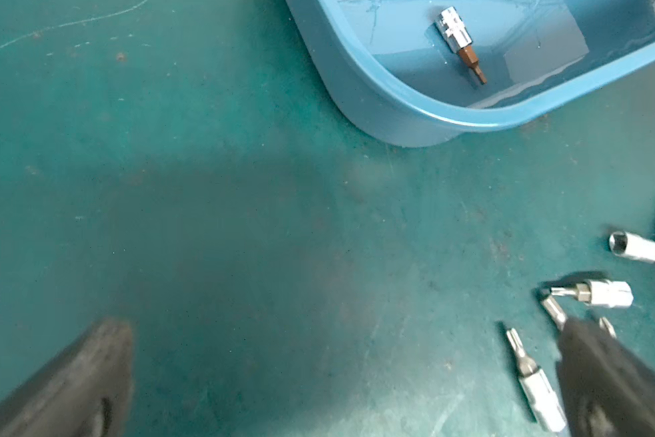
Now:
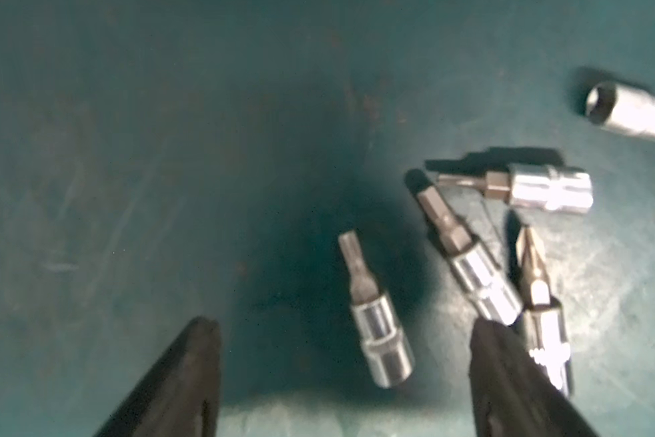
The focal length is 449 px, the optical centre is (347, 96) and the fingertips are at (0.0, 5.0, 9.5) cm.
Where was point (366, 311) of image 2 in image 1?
[529, 384]
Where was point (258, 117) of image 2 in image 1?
[447, 260]
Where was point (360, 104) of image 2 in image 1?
[499, 250]
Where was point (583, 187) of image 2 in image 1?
[626, 290]
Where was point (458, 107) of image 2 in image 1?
[549, 250]
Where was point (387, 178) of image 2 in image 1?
[522, 294]
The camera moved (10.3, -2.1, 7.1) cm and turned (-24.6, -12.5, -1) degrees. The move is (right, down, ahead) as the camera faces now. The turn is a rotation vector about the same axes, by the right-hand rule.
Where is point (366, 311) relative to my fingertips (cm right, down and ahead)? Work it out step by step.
Same point in image 1: (529, 384)
Lens distortion: small
Corrected for the turn = (529, 384) rotated by (24.6, 12.5, 1) degrees = (611, 179)
Shift in x = 611 − 366 = 245 px
Pixels from centre = 611 − 347 = 264 px
Depth = (focal length × move right − pixels from centre × move ahead) / shift = (449 × 10.3 − 264 × 7.1) / 245 = (4624.7 − 1874.4) / 245 = 2750.3 / 245 = 11.2 cm
Right of the camera ≈ 0.5 cm
Down from the camera ≈ 5.0 cm
From the fingertips = (right, down, depth) − fingertips = (0.5, 5.0, 11.2) − (0.0, 5.0, 9.5) = (0.5, 0.0, 1.7) cm
Between the fingers? no
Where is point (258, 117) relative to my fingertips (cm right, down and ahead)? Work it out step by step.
Same point in image 1: (447, 260)
Lens distortion: small
Corrected for the turn = (447, 260) rotated by (24.6, 12.5, 1) degrees = (547, 67)
Shift in x = 547 − 258 = 289 px
Pixels from centre = 547 − 347 = 200 px
Depth = (focal length × move right − pixels from centre × move ahead) / shift = (449 × 10.3 − 200 × 7.1) / 289 = (4624.7 − 1420) / 289 = 3204.7 / 289 = 11.1 cm
Right of the camera = (x − centre x) × depth / focal length = (258 − 347) × 11.1 / 449 = -2.2 cm
Down from the camera = (y − centre y) × depth / focal length = (117 − 96) × 11.1 / 449 = 0.5 cm
From the fingertips = (right, down, depth) − fingertips = (-2.2, 0.5, 11.1) − (0.0, 5.0, 9.5) = (-2.2, -4.5, 1.6) cm
Between the fingers? no
